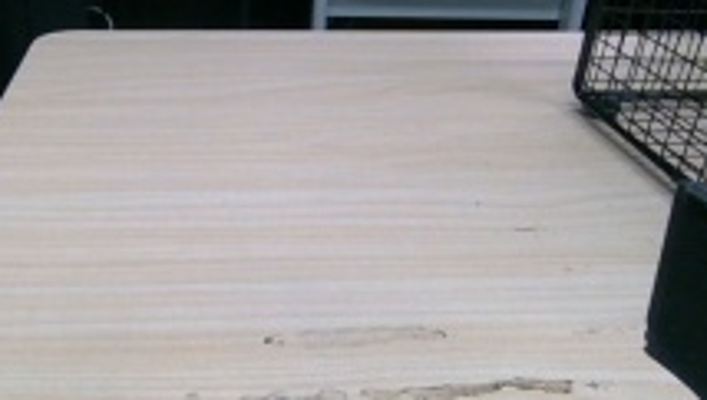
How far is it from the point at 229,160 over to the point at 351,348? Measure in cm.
12.7 centimetres.

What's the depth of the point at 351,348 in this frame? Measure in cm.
22.1 centimetres.

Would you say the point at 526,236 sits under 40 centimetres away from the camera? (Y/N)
Y.

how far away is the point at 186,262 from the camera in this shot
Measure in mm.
248 millimetres.

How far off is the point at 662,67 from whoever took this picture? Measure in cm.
46.9 centimetres.

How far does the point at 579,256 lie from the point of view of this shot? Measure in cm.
28.0 centimetres.

